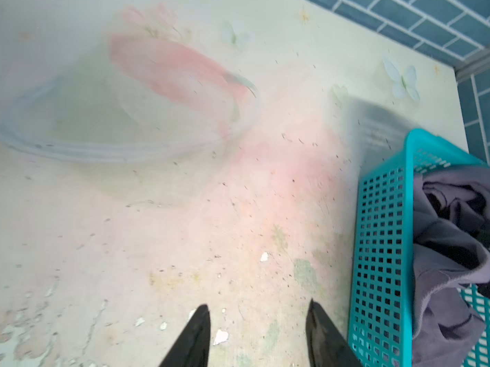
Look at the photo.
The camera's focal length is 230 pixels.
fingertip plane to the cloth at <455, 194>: 228 mm
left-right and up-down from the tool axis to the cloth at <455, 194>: Right 293 mm and down 82 mm
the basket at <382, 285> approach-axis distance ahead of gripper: 134 mm
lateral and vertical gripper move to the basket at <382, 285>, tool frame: Right 154 mm and down 147 mm
